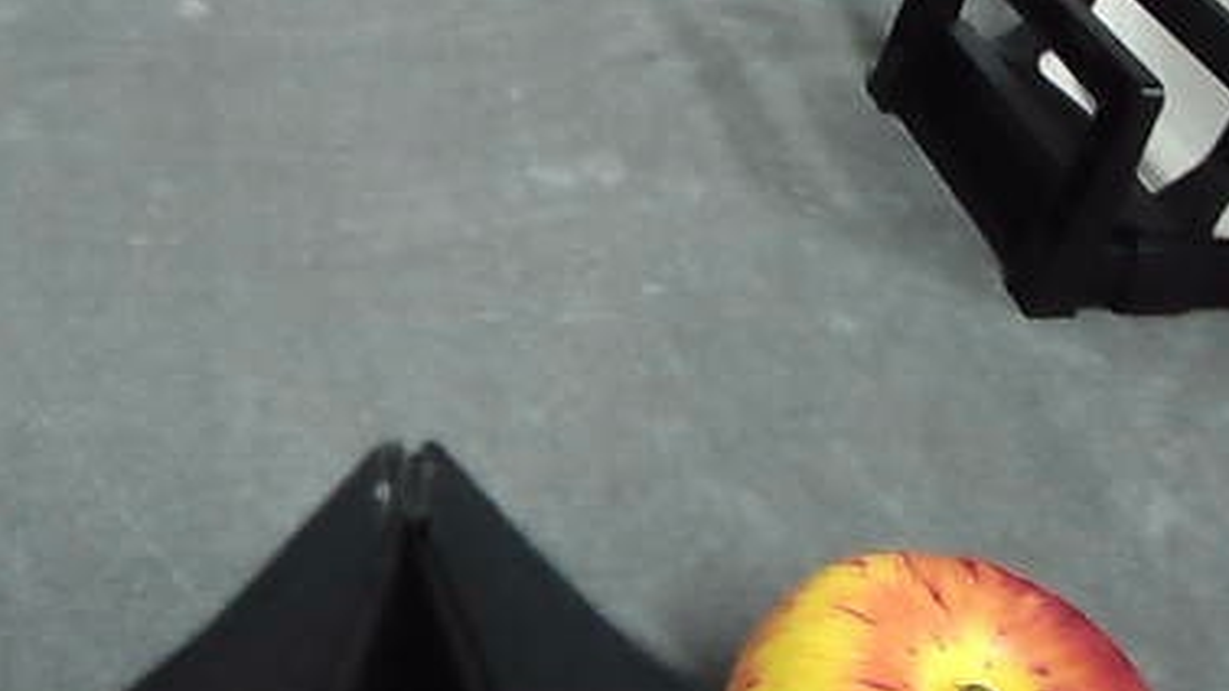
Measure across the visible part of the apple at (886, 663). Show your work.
Real size ~ 6.5 cm
Opposite edges: (735, 663), (1132, 663)
Size in pixels = 1132 - 735 = 397 px
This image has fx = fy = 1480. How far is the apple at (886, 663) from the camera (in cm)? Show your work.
Distance = focal length * real size / size in pixels = 1480 * 6.5 / 397 = 24.2 cm
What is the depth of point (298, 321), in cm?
38.4
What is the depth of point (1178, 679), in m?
0.331
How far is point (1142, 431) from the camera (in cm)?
39.7
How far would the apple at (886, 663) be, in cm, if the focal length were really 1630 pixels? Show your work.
Distance = focal length * real size / size in pixels = 1630 * 6.5 / 397 = 26.7 cm
